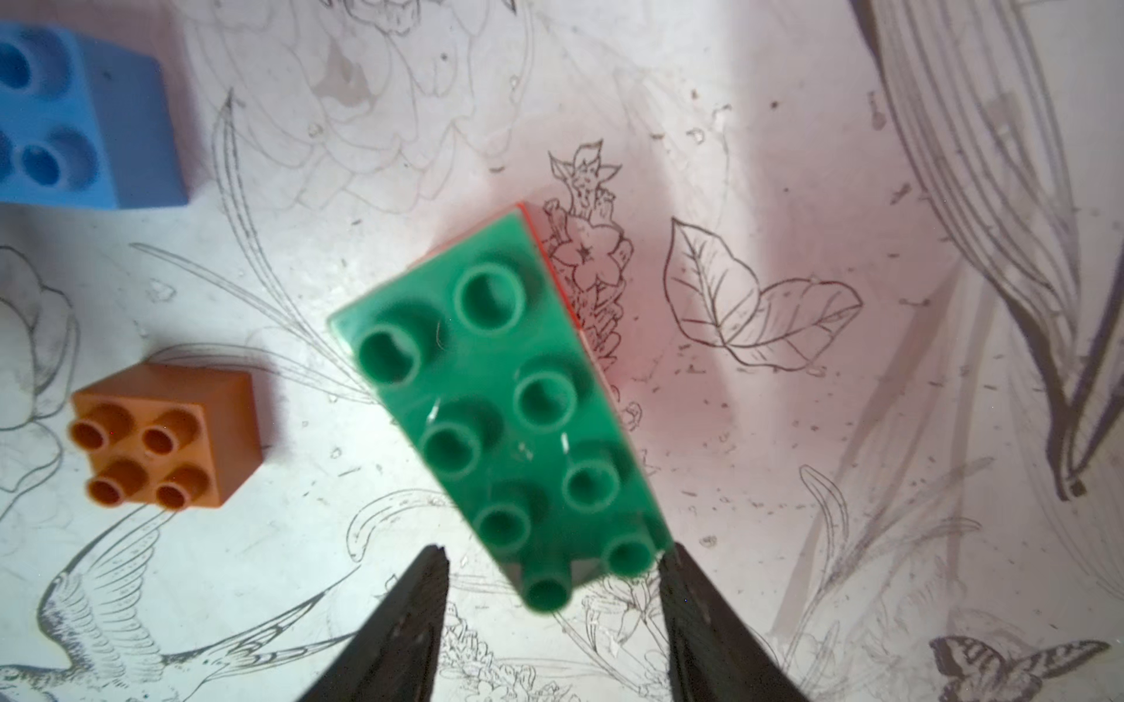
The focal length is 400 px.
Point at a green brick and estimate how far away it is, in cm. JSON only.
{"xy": [462, 340], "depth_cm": 5.5}
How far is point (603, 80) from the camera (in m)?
0.098
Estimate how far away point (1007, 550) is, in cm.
16.0
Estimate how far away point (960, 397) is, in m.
0.135
